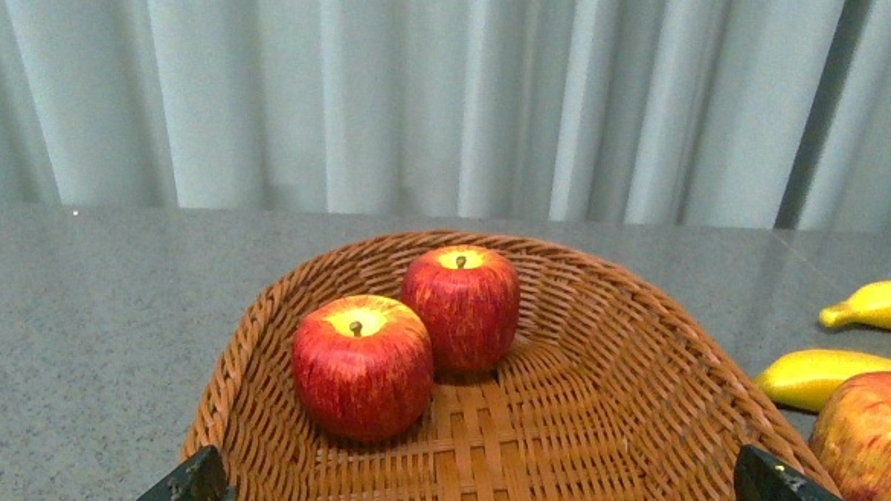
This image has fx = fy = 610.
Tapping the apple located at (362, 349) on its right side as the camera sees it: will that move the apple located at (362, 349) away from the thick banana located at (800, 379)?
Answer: Yes.
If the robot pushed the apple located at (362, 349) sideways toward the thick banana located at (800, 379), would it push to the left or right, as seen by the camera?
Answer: Right.
